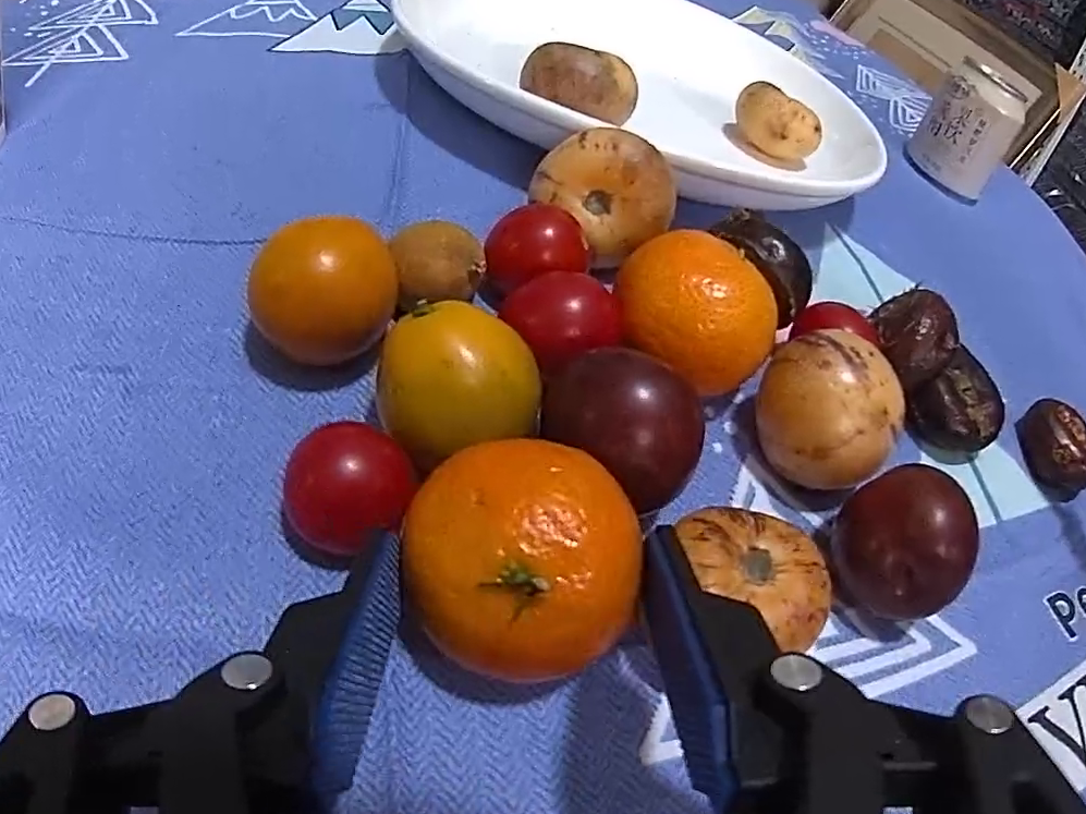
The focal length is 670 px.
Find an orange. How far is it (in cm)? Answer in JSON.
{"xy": [520, 536], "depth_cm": 10.7}
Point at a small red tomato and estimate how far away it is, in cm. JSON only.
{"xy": [351, 477], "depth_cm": 12.7}
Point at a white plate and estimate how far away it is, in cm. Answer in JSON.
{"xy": [472, 24], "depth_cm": 32.6}
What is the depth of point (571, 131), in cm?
21.7
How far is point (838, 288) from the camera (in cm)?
25.2
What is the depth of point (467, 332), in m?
0.141
